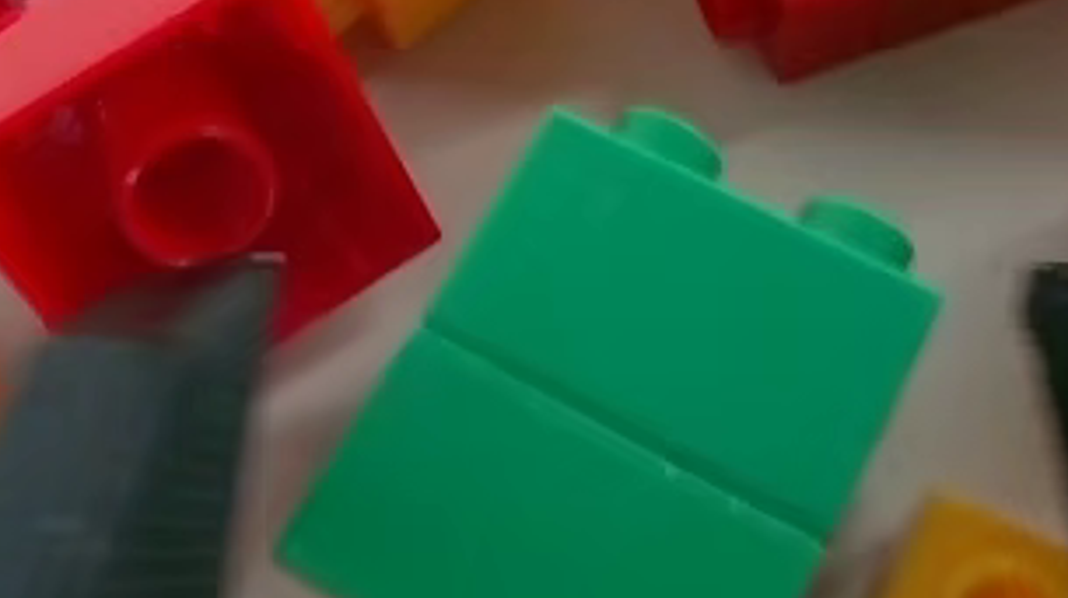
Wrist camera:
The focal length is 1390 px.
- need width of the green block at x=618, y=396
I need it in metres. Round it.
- around 0.02m
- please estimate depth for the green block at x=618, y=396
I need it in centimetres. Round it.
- around 9cm
